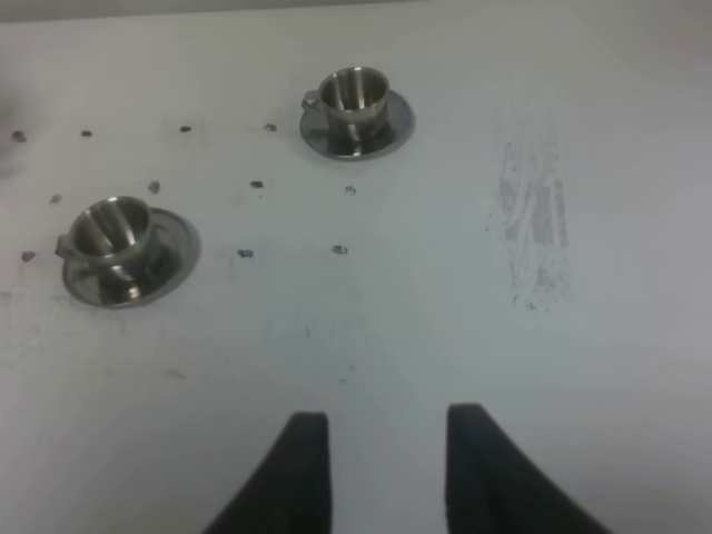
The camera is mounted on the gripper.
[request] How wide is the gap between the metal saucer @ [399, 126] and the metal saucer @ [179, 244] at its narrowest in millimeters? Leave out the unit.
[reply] 121
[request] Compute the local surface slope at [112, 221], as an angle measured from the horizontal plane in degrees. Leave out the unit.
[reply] 44
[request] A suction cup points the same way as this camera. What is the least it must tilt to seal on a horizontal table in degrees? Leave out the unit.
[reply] 41
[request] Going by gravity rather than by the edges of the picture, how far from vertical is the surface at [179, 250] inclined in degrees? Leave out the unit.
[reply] 65
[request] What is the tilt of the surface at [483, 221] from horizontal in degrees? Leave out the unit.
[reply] 0
